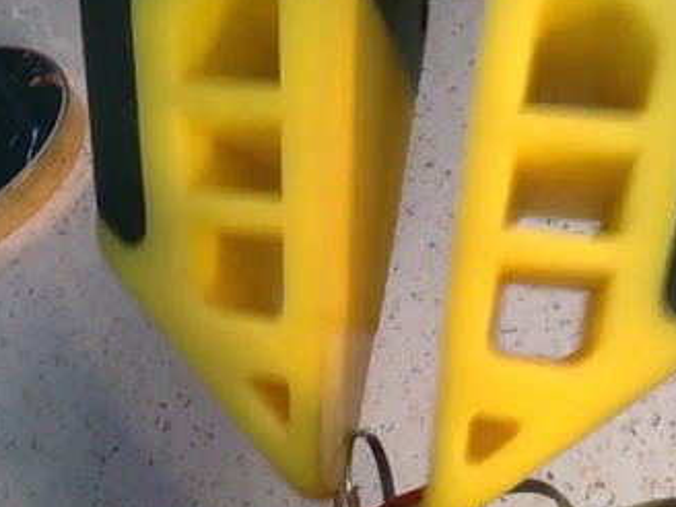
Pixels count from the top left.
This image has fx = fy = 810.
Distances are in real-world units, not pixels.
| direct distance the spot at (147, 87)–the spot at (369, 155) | 0.03 meters. |
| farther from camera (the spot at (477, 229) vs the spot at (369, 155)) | The spot at (369, 155). |
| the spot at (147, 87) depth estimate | 0.08 meters. |
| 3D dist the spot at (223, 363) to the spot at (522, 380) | 0.03 meters. |
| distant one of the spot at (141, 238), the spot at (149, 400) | The spot at (149, 400). |
